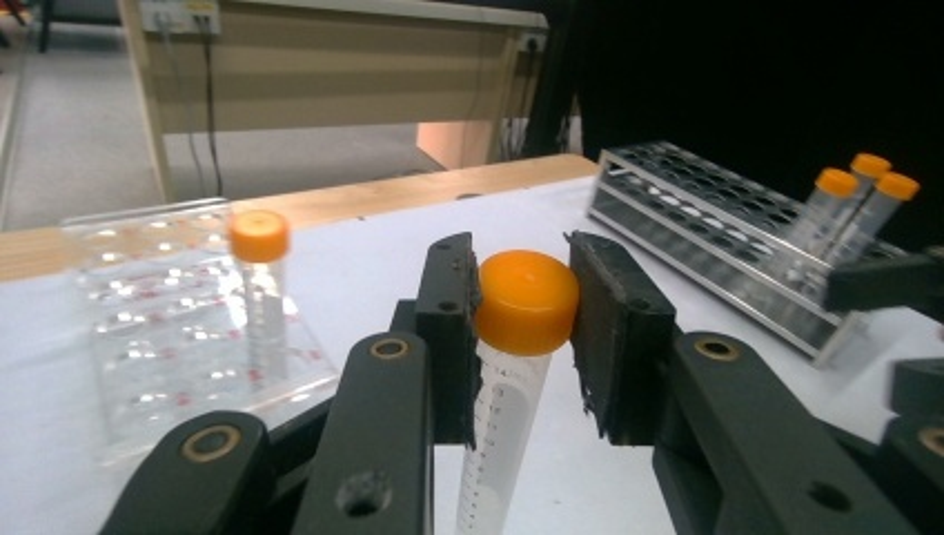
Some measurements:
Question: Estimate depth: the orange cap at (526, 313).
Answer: 3.8 inches

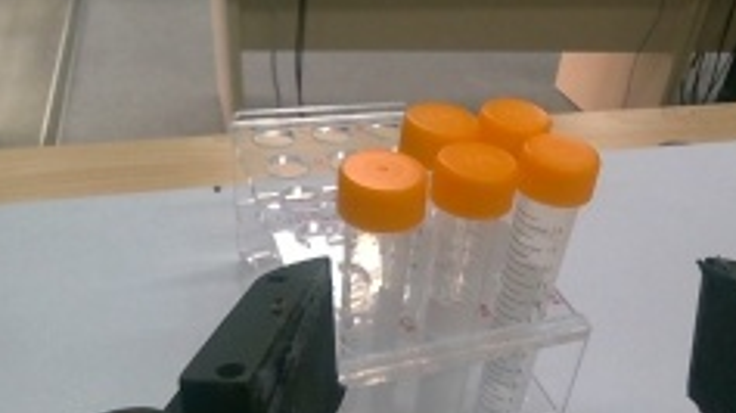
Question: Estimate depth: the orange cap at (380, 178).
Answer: 6.1 inches

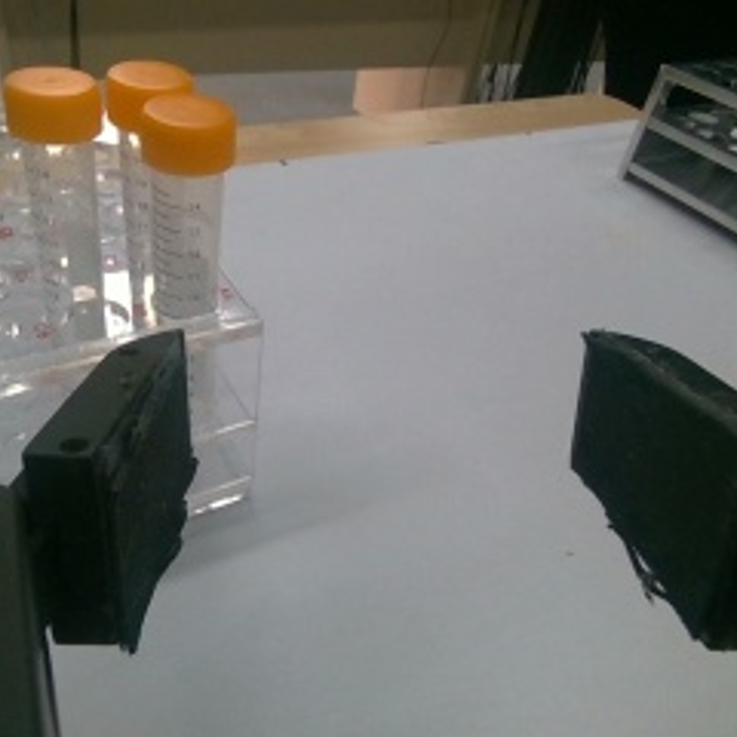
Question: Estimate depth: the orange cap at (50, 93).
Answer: 5.7 inches

